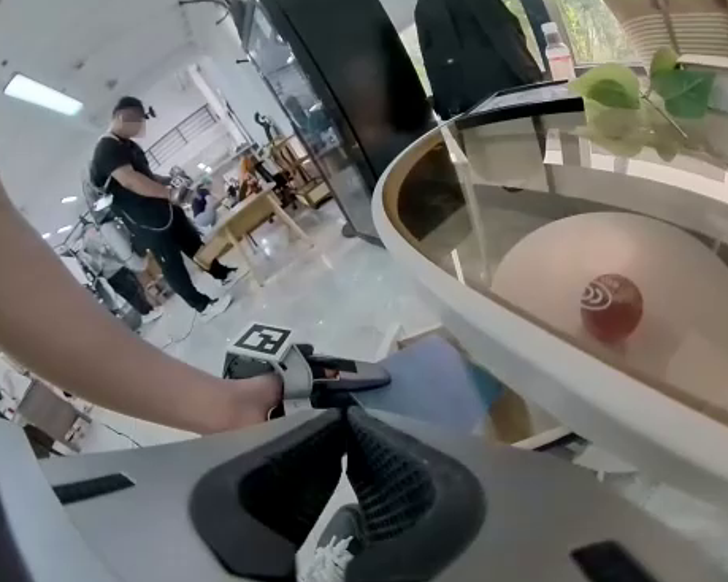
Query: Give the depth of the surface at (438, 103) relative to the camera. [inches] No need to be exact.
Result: 26 inches
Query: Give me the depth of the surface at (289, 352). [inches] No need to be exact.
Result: 9 inches
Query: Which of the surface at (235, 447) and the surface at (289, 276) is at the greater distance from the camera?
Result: The surface at (289, 276)
